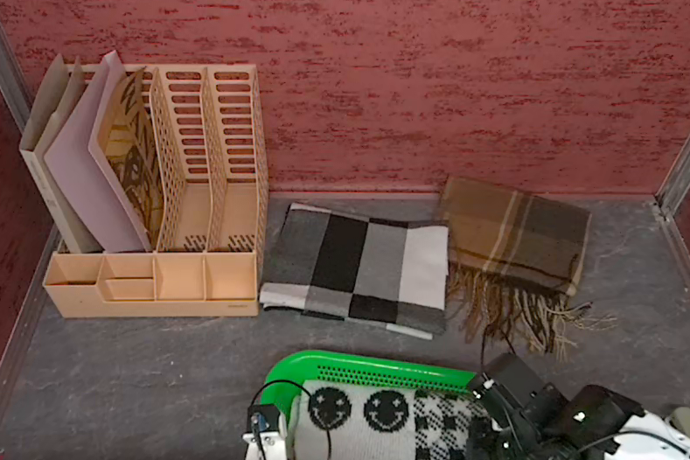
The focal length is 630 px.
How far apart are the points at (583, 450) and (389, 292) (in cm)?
53.6
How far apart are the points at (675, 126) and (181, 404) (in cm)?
97.9
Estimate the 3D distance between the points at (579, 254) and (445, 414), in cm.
44.7
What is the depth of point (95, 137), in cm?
89.5
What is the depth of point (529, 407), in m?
0.633
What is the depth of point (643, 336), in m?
1.040
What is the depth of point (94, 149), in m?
0.888
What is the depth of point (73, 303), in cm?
102.0
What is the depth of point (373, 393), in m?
0.893
